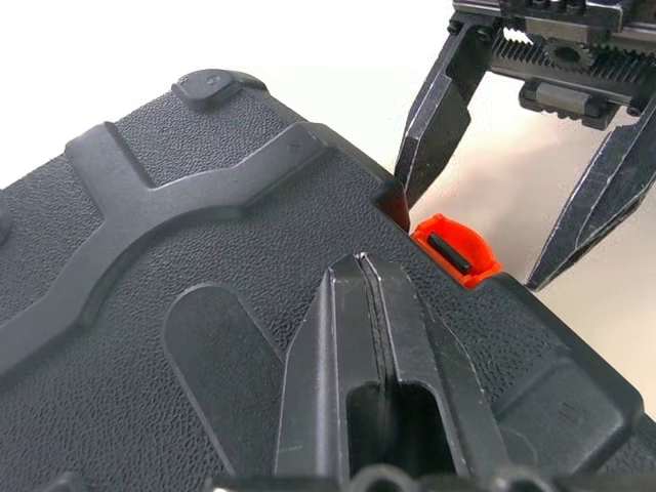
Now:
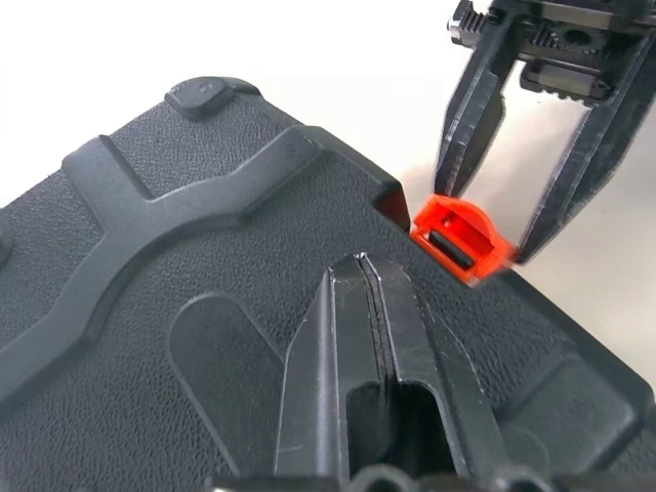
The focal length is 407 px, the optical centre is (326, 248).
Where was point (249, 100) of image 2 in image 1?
[256, 95]
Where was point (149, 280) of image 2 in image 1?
[147, 267]
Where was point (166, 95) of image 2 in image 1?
[173, 86]
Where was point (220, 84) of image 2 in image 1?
[228, 77]
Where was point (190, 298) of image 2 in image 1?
[187, 287]
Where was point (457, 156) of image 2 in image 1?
moved
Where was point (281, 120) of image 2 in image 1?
[286, 116]
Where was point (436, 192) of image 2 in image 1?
moved
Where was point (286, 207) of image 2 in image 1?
[288, 202]
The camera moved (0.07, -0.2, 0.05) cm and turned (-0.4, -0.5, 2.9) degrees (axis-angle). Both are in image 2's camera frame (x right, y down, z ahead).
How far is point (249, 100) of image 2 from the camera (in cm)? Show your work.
Match in image 1: (256, 95)
Lens distortion: small
Corrected for the turn = (256, 95) rotated by (0.4, 0.5, -2.9) degrees = (252, 96)
Shift in y = 96 - 100 = -4 px, too small to triangulate
Estimated depth: about 15.4 cm
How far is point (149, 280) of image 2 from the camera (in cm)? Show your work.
Match in image 1: (147, 267)
Lens distortion: small
Corrected for the turn = (147, 267) rotated by (0.4, 0.5, -2.9) degrees = (152, 273)
Shift in y = 273 - 280 = -7 px, too small to triangulate
Estimated depth: about 12.1 cm
